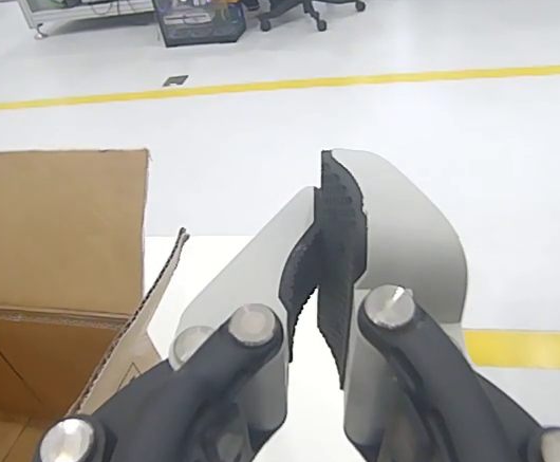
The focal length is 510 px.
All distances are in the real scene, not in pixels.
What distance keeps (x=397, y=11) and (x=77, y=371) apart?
116.23 inches

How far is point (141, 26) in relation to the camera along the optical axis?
11.138 feet

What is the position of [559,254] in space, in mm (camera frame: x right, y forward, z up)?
(748, 1323, -71)

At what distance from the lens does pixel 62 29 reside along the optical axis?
3593 mm

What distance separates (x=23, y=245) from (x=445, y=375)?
0.39 metres

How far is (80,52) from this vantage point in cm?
317.4

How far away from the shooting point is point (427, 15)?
276.3 centimetres

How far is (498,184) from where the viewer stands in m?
1.58

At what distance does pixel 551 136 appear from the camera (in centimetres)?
171.0

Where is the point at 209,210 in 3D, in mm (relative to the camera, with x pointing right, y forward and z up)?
(-256, 1761, 63)

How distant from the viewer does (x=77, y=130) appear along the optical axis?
2380 mm

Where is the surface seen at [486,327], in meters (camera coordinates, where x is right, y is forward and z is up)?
(0.488, 1.209, -0.239)

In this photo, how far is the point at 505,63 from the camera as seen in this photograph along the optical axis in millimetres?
2167

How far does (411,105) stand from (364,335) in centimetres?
208.6

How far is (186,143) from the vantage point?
212.9 centimetres

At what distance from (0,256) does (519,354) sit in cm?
108.0

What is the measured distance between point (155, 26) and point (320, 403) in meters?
3.38

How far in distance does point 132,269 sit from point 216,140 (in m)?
1.78

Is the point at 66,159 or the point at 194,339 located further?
the point at 66,159

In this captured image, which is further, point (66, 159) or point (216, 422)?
point (66, 159)
